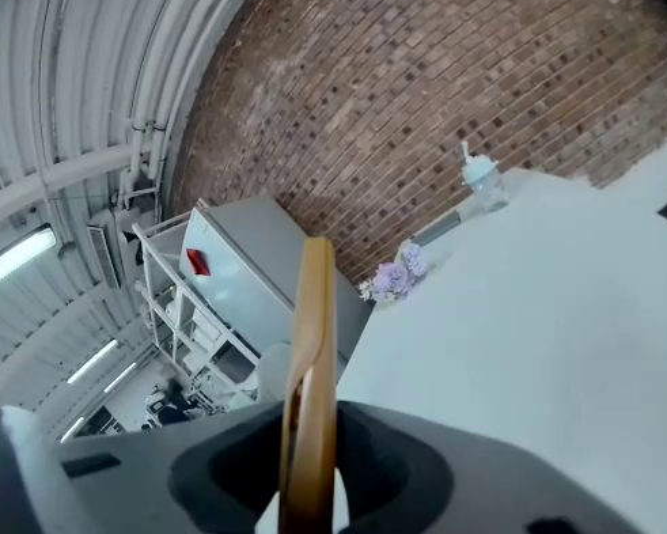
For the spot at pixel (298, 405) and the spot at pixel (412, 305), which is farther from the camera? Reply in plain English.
The spot at pixel (412, 305) is farther.
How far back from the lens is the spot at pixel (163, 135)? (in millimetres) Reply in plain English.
Estimated at 1192 mm.
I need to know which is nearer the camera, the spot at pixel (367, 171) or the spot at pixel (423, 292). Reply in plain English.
That's the spot at pixel (423, 292).
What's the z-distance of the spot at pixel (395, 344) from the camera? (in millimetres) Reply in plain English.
390 mm from the camera.
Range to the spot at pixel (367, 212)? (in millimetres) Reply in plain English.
It's 1196 mm away.
